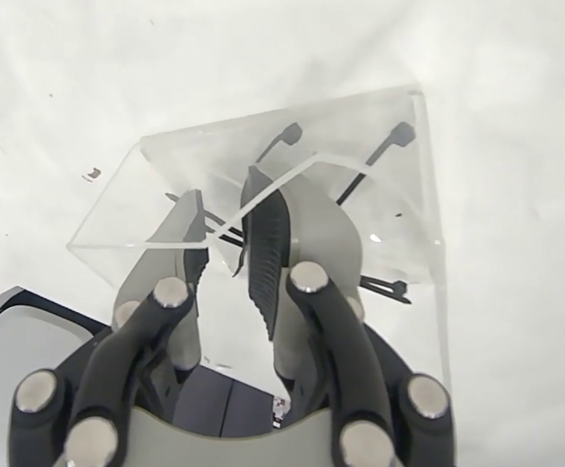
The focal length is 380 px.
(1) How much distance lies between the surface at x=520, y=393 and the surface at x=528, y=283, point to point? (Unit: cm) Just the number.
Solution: 12.0
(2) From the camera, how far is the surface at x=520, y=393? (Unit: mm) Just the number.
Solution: 228
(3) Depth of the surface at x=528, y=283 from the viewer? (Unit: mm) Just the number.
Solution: 143
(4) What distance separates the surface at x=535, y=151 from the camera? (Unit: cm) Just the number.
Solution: 9.8
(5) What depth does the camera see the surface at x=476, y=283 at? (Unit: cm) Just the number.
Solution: 14.8
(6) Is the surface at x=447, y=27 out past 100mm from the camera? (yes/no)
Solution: No.
